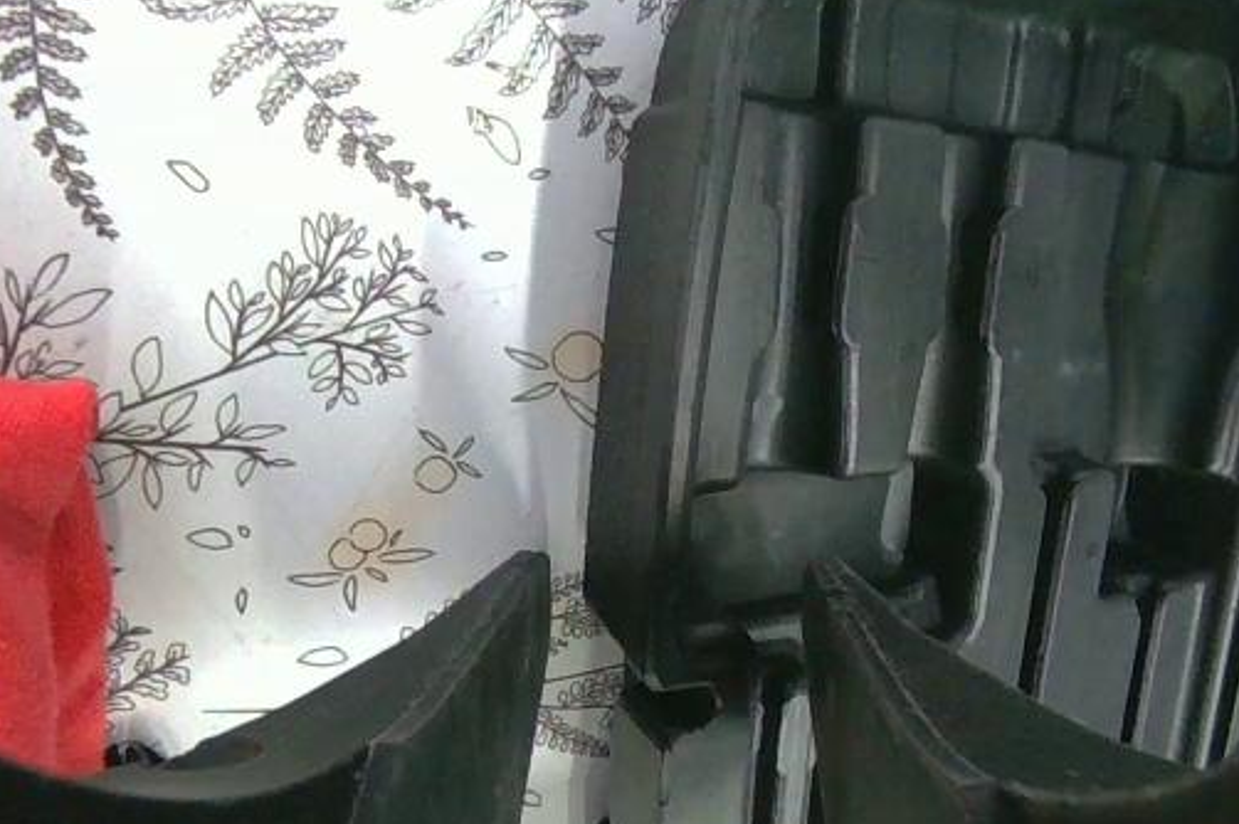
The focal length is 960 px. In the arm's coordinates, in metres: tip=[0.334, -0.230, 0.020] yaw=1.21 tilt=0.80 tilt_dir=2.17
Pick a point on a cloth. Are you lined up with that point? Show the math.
Cloth: pixel (6, 583)
Going straight down, the gripper lands at: (670, 575)
Gap right in the picture ≈ -0.083 m
Gap up in the picture ≈ 0.018 m
Picture right, in the arm's axes = (cos(yaw), sin(yaw)) = (cos(1.21), sin(1.21)) = (0.353, 0.936)
Picture up, in the arm's axes = (-sin(yaw), cos(yaw)) = (-0.936, 0.353)
Move = gap right · picture right + gap up · picture up = -0.083 · (0.353, 0.936) + 0.018 · (-0.936, 0.353) = (-0.046, -0.071) m
Goal = tip + move = (0.334, -0.230) + (-0.046, -0.071) = (0.288, -0.301) m
Distance to move = √((-0.046)² + (-0.071)²) = 0.085 m
Lined up (within 0.02 m)? 0.085 ≥ 0.02, so no
